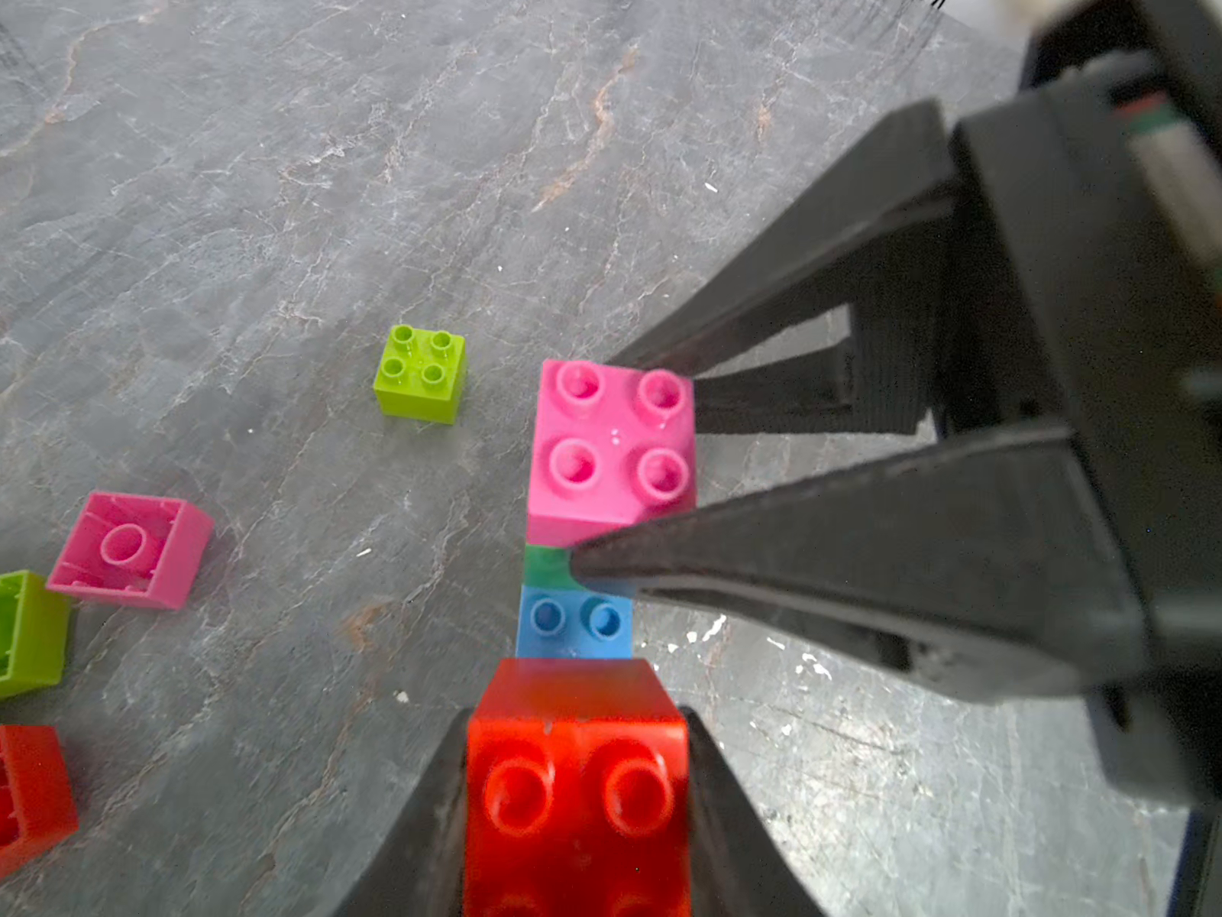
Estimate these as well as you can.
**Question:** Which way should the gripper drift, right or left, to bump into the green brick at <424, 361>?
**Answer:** Left

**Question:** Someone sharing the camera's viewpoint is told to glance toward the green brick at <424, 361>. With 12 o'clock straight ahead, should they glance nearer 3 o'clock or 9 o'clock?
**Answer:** 9 o'clock

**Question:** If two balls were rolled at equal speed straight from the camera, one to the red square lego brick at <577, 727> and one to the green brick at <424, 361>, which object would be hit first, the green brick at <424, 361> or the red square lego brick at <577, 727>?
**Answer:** The red square lego brick

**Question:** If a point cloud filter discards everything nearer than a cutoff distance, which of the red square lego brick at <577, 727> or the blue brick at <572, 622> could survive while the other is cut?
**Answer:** The blue brick

